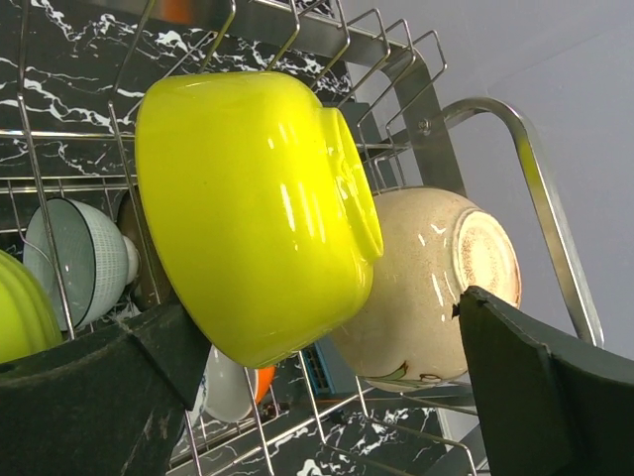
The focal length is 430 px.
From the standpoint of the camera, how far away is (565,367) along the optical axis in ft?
0.24

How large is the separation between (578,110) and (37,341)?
668 millimetres

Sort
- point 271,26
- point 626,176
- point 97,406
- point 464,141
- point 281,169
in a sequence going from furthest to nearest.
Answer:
1. point 464,141
2. point 626,176
3. point 271,26
4. point 281,169
5. point 97,406

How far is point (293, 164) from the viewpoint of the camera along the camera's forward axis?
120 mm

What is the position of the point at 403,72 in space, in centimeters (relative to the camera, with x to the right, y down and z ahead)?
(5.7, -10.8, 27.8)

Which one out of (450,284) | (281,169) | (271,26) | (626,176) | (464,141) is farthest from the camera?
(464,141)

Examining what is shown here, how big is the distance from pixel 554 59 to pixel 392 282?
0.58 meters

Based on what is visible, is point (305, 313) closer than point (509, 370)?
No

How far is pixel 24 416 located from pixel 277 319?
0.07 meters

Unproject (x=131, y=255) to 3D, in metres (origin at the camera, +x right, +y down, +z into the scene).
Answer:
(-0.169, 0.016, 0.409)

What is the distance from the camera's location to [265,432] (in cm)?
54.9

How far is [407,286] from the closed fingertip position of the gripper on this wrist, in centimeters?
5.1

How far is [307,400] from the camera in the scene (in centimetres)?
58.8

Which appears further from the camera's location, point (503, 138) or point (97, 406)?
point (503, 138)

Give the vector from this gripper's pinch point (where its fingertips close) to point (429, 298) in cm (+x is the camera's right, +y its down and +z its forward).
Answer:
(4.3, 0.8, 3.6)

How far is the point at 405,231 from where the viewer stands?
0.20m

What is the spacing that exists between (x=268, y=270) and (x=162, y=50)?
0.57 m

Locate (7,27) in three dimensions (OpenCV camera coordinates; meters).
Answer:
(-0.325, -0.222, 0.486)

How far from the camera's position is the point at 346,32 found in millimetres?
236

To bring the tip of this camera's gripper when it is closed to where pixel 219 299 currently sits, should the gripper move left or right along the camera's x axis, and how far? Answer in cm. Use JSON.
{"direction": "left", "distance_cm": 3.3}

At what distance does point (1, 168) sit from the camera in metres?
0.45

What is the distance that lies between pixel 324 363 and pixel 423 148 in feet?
1.23

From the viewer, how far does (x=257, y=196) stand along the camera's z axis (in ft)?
0.38

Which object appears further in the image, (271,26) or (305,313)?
(271,26)

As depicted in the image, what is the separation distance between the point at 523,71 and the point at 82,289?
25.06 inches

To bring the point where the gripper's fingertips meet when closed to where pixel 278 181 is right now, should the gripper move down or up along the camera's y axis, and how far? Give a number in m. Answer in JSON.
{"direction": "up", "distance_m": 0.034}

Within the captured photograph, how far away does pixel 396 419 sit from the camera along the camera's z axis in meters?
0.68
